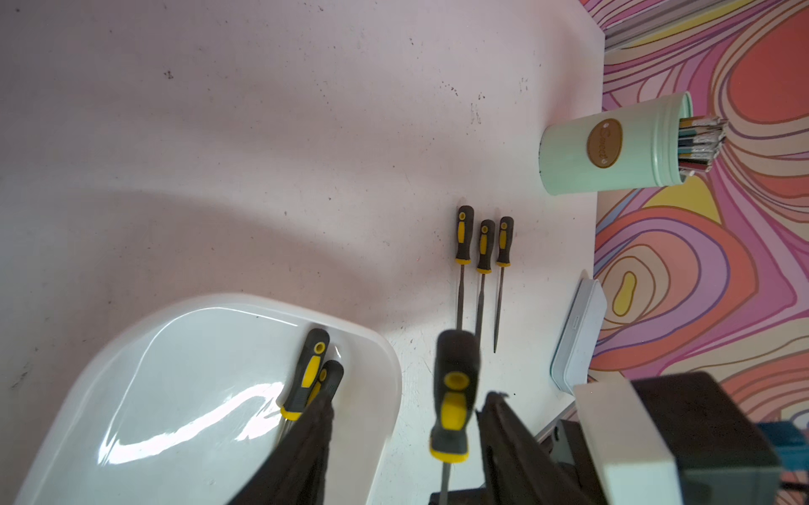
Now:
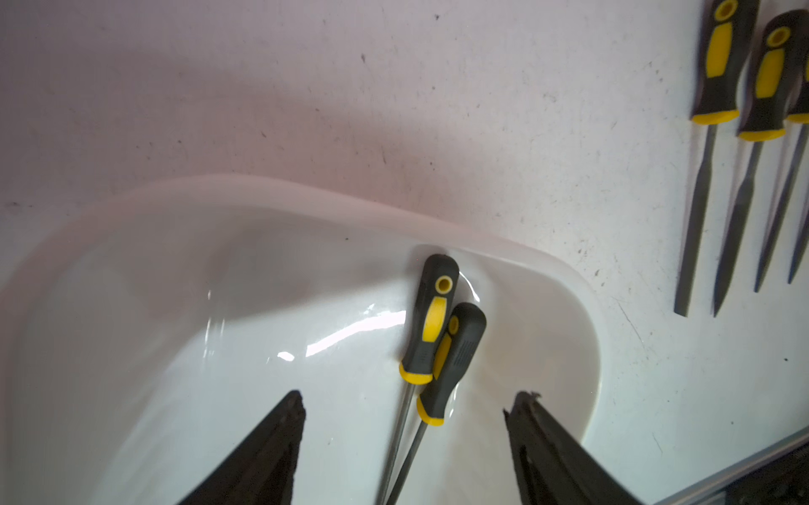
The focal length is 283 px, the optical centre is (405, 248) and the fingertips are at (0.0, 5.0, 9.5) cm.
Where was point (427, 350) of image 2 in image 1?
[303, 394]
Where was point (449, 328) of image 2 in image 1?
[320, 377]
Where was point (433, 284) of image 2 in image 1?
[313, 347]
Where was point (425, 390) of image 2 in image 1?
[298, 425]
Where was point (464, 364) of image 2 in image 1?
[328, 399]
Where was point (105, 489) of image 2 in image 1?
out of view
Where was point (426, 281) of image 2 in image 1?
[308, 346]
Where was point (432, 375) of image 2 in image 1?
[304, 411]
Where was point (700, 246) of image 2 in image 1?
[462, 326]
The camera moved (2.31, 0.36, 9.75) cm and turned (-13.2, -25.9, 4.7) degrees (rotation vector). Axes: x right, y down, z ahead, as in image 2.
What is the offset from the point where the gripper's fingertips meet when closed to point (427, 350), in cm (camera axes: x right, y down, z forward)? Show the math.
Match in image 1: (303, 394)
Lens distortion: small, but non-square pixels can throw off triangulation
Estimated depth ≈ 13.6 cm
Right of the camera ≈ 1.0 cm
Down from the camera ≈ 4.6 cm
Offset = (right, down, depth) − fingertips = (1.0, 4.6, 13.6) − (0.0, 5.0, 9.5) = (1.0, -0.4, 4.1) cm
Between the fingers? no
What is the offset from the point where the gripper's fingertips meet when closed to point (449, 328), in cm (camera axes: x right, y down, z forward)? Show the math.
Match in image 1: (320, 377)
Lens distortion: small, but non-square pixels can throw off triangulation
Estimated depth ≈ 13.9 cm
Right of the camera ≈ 2.1 cm
Down from the camera ≈ 3.7 cm
Offset = (right, down, depth) − fingertips = (2.1, 3.7, 13.9) − (0.0, 5.0, 9.5) = (2.1, -1.3, 4.4) cm
Between the fingers? no
